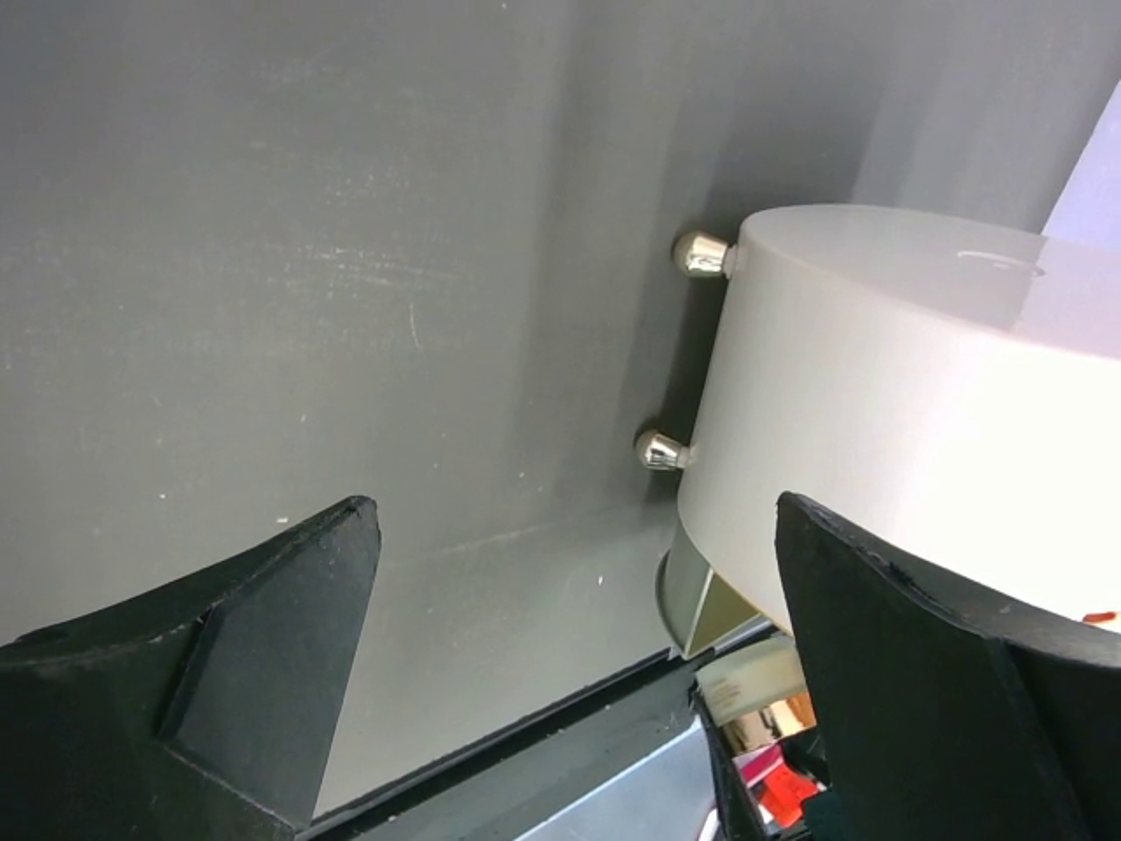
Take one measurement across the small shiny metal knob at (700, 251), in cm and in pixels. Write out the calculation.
Actual size: about 2.3 cm
Endpoints: (695, 277), (704, 234)
Size in pixels = sqrt((704 - 695)^2 + (277 - 234)^2) = 44 px
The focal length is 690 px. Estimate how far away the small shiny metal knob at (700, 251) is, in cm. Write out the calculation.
Distance = focal length * actual size / size in pixels = 690 * 2.3 / 44 = 36.1 cm
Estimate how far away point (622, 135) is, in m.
0.314
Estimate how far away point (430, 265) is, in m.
0.284
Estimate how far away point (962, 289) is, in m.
0.276
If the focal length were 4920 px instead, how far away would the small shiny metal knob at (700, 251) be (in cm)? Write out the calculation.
Distance = focal length * actual size / size in pixels = 4920 * 2.3 / 44 = 257.2 cm
